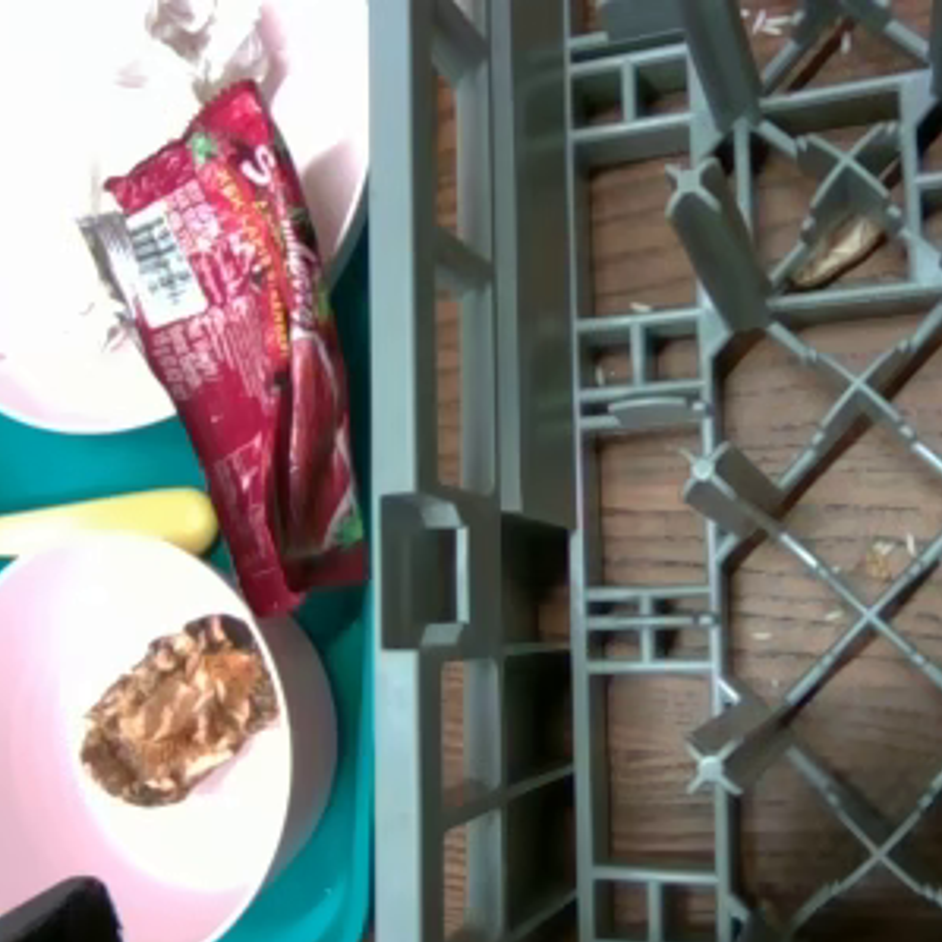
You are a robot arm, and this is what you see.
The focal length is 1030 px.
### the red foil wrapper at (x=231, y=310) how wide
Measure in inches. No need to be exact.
2 inches

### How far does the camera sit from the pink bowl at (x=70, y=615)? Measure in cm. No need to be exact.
30 centimeters

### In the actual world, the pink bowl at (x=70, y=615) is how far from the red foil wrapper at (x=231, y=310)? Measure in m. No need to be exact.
0.11 meters

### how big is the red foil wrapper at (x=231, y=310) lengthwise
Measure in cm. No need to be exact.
12 centimeters

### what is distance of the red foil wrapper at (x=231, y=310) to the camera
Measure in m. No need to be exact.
0.27 meters

